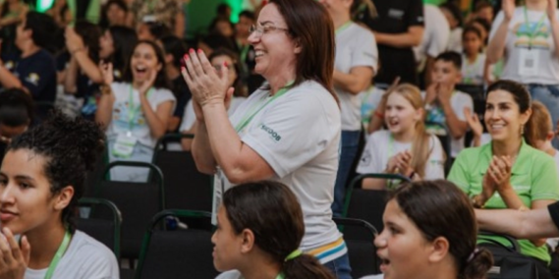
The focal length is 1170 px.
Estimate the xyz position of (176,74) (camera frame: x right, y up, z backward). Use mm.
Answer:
(-696, 441, -7895)

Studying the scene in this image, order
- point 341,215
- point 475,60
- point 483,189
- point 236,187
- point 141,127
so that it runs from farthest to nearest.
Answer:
point 475,60, point 141,127, point 341,215, point 483,189, point 236,187

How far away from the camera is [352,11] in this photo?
691cm

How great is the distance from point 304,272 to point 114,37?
545cm

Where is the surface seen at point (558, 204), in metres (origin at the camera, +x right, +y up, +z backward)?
(0.92, -0.22, -3.86)

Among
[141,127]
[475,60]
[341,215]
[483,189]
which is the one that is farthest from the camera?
[475,60]

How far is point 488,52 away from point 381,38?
3.13 feet

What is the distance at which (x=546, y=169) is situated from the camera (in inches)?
194

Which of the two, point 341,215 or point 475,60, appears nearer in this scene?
point 341,215

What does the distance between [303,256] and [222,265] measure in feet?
0.72

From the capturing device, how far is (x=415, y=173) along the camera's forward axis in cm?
604

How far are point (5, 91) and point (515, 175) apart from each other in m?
3.38

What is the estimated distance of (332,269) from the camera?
3.36 m

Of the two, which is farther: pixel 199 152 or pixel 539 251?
pixel 539 251

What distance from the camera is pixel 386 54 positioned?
803 cm

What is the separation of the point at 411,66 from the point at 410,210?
5251 mm

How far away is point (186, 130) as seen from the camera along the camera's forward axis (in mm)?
7230

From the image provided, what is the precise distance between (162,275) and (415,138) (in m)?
2.50

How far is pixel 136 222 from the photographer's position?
5.61m

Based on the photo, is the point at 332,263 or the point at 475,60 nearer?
the point at 332,263

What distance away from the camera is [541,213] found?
12.6ft

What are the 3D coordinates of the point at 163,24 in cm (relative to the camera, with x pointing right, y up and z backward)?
(-103, 102, -1036)

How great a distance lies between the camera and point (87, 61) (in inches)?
327
